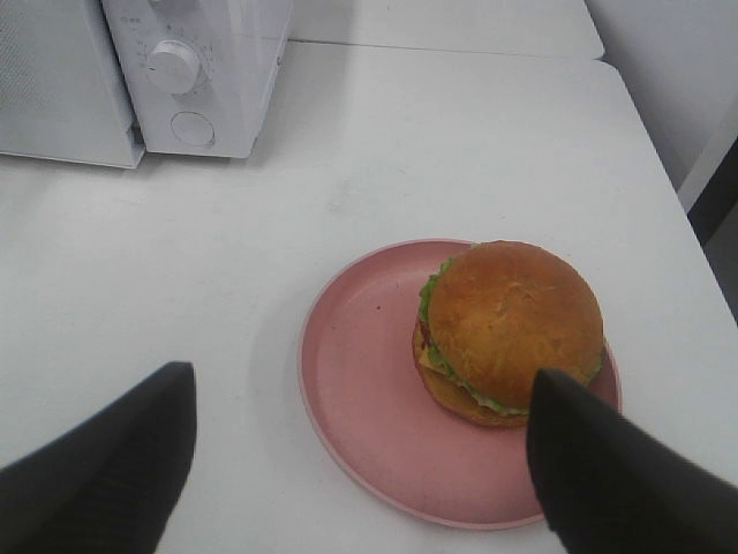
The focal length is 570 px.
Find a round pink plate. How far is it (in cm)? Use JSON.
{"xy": [356, 392], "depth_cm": 37.9}
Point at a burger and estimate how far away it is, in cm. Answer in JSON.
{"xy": [512, 323], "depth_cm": 31.2}
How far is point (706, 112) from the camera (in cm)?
59.8
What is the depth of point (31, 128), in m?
0.508
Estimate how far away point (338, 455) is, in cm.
33.8
